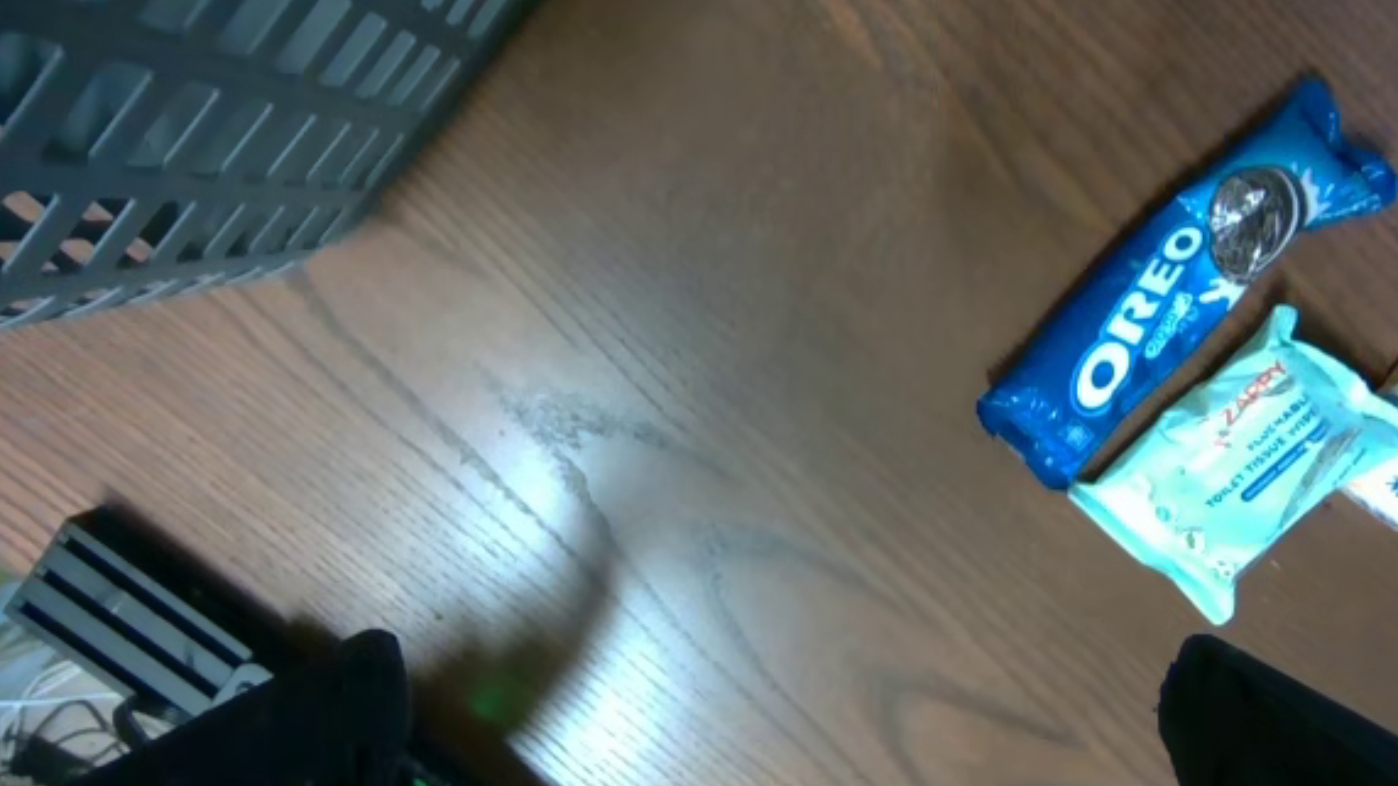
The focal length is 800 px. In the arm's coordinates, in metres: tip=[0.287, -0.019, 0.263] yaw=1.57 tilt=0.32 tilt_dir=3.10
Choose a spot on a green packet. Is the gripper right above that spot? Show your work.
Green packet: pixel (1281, 429)
Where the gripper would land: (770, 390)
Gap right in the image ~ 0.209 m
Gap up in the image ~ -0.009 m
Image right, in the arm's axes = (cos(yaw), sin(yaw)) = (cos(1.57), sin(1.57)) = (0.001, 1.000)
Image up, in the arm's axes = (-sin(yaw), cos(yaw)) = (-1.000, 0.001)
Move = gap right * image right + gap up * image up = 0.209 * (0.001, 1.000) + (-0.009) * (-1.000, 0.001) = (0.009, 0.209) m
Target = tip + move = (0.287, -0.019) + (0.009, 0.209) = (0.296, 0.190) m
Length of the move = sqrt(0.009**2 + 0.209**2) = 0.209 m
Lined up (within 0.02 m)? 0.209 >= 0.02, so no
